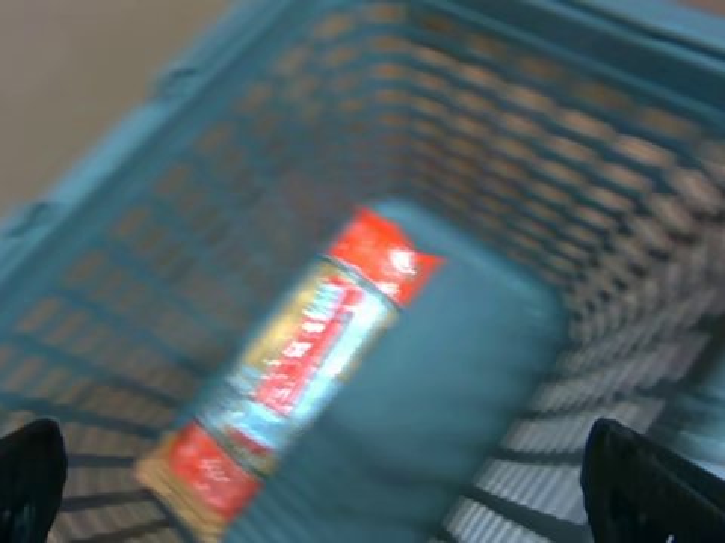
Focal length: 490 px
How far is the surface at <443, 466> from the surface at <313, 349> (inches)? Answer in JSON.
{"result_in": 5.7}
Which is further into the scene, the surface at <313, 349> or the surface at <177, 29>? Answer in JSON.
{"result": "surface at <313, 349>"}
Judging from the image, how far is the surface at <349, 492> from the surface at <132, 160> (inches)? Answer in JSON.
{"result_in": 12.0}
Distance from camera: which is greater, the surface at <349, 492> or the surface at <132, 160>? Answer in JSON.
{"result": "surface at <349, 492>"}
What's the distance to the surface at <175, 483> from the camera position (inches)? Answer in JSON.
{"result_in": 15.7}
Estimate how far the surface at <177, 29> lies from the surface at <175, 483> in the physical scene. Report lengths in inches. Answer in JSON.
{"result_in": 14.4}
what is distance of the surface at <594, 294> to the camera
Report lengths in inches. Answer in JSON.
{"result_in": 15.2}
What is the depth value of the surface at <443, 466> (inches)? Answer in JSON.
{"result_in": 15.8}
